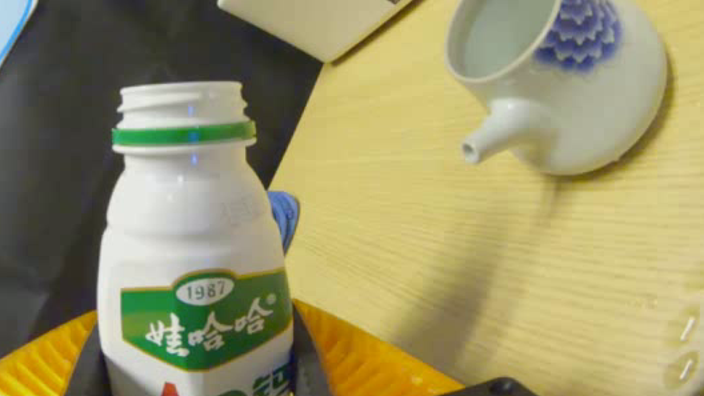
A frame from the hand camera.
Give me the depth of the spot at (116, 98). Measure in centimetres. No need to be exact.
43
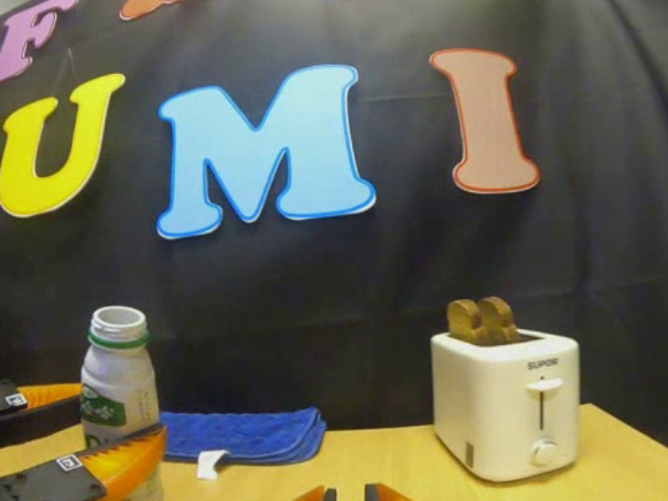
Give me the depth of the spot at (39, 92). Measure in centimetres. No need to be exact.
76
